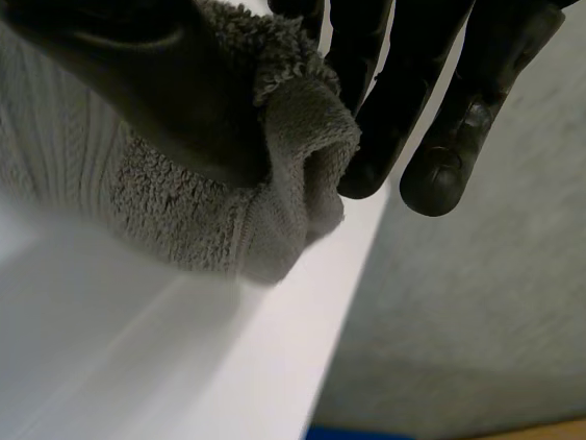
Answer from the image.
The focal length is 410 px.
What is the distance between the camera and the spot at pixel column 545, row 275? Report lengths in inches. about 25.2 inches
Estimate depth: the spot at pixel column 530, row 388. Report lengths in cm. about 75.2 centimeters
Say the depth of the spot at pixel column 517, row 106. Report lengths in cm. about 54.7 centimeters
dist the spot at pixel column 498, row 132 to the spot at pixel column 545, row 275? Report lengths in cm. about 25.2 centimeters
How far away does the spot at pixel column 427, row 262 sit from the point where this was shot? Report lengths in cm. about 69.9 centimeters
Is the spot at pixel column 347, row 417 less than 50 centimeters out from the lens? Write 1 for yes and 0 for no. 0
